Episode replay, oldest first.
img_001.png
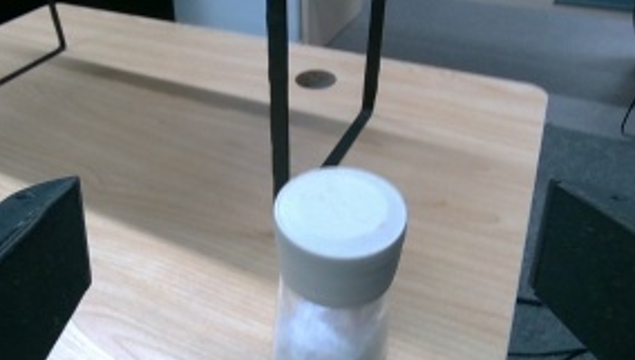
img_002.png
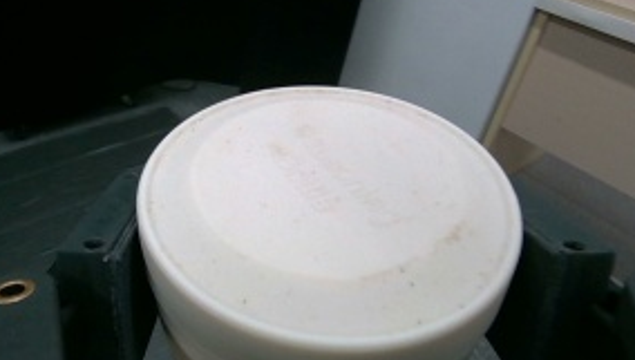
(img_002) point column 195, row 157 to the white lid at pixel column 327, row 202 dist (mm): 23
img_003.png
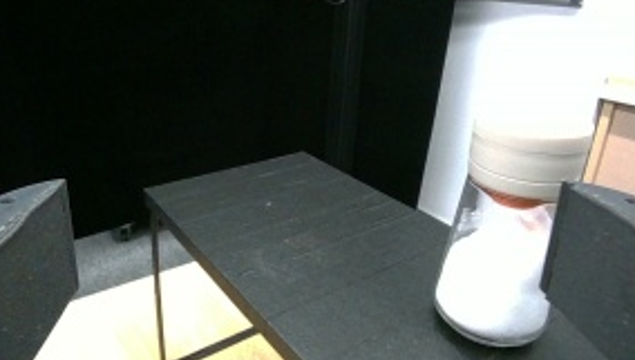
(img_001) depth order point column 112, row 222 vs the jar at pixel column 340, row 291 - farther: point column 112, row 222
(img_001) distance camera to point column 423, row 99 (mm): 526
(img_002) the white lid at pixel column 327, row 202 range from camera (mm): 73
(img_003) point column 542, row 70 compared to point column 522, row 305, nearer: point column 522, row 305
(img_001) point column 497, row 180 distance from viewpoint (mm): 423
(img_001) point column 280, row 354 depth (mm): 246
